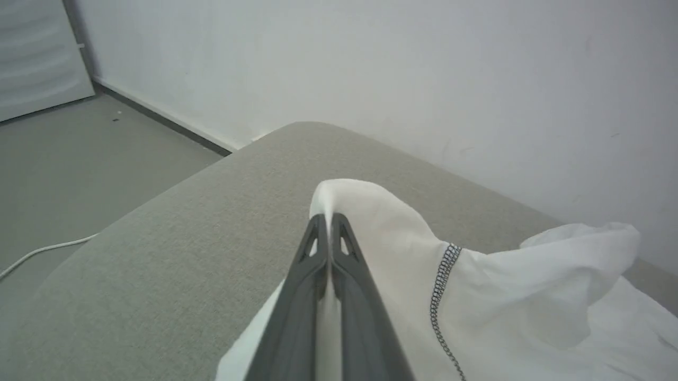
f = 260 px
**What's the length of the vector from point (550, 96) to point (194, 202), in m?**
Around 0.570 m

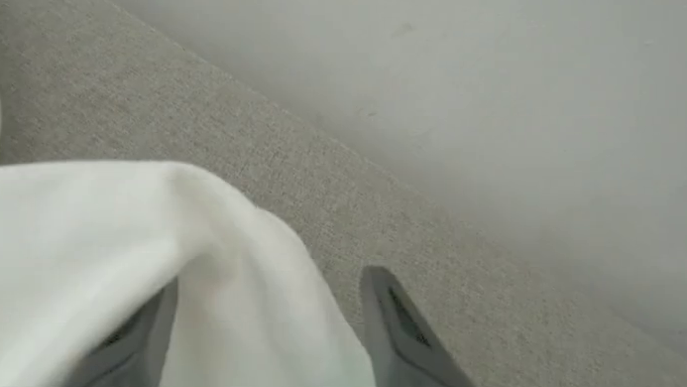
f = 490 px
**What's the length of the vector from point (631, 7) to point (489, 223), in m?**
Around 0.158 m

